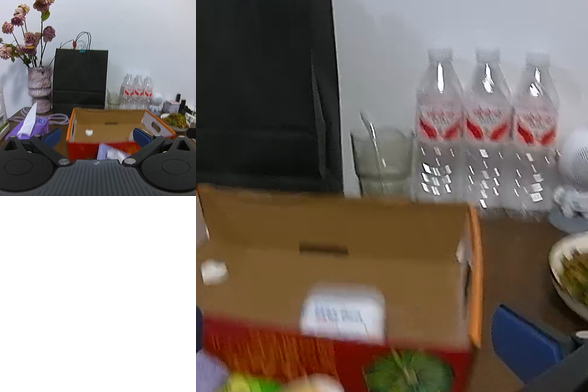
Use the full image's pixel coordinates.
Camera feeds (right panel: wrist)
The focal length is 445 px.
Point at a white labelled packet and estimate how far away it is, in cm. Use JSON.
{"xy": [345, 312], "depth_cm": 33.1}
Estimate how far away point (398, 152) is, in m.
0.616
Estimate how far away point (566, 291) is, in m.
0.366
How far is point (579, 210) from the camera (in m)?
0.544
